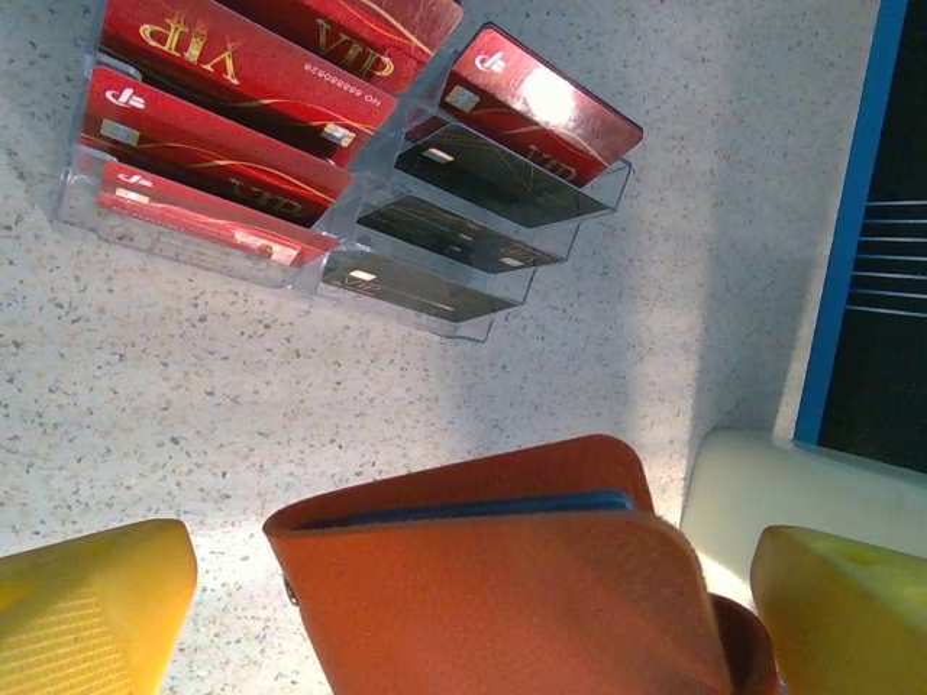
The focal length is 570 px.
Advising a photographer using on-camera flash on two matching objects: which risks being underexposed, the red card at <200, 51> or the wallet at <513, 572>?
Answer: the red card
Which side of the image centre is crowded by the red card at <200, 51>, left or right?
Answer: left
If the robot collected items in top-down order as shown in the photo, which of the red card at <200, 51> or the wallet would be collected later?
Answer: the wallet
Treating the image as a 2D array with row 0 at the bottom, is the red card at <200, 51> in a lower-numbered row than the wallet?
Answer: no
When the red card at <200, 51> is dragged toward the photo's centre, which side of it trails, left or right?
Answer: left
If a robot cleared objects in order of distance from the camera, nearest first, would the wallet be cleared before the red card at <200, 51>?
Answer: yes
